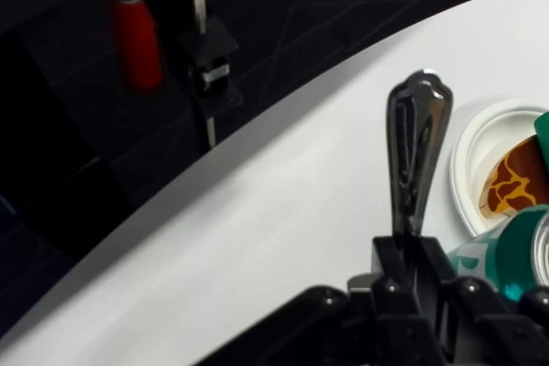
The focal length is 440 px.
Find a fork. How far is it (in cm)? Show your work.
Position in the image: (416, 144)
Edges: (414, 235), (421, 70)
Size in the image = √((421 - 414)² + (235 - 70)²) = 165 px
Actual size ≈ 5.9 cm
Depth = focal length × actual size / size in the image = 440 × 5.9 / 165 = 15.7 cm
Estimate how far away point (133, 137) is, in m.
1.147
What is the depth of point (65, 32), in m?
1.202
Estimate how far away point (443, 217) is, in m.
0.314
